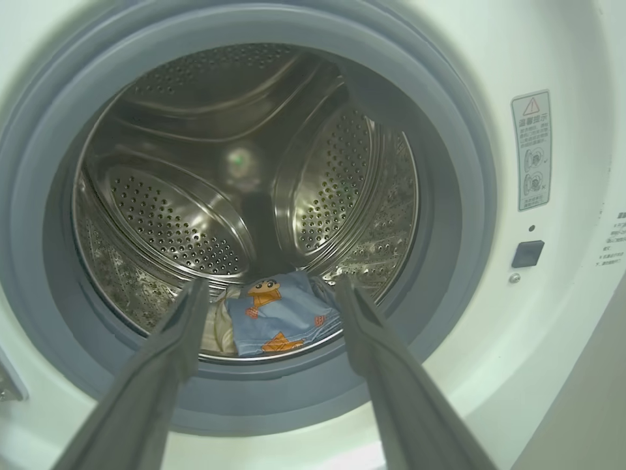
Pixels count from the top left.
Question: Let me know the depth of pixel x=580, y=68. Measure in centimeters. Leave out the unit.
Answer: 18.9

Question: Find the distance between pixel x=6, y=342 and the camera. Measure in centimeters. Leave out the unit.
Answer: 17.7

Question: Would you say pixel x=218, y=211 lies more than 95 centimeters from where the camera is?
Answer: no

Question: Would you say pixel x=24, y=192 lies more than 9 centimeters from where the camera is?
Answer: yes

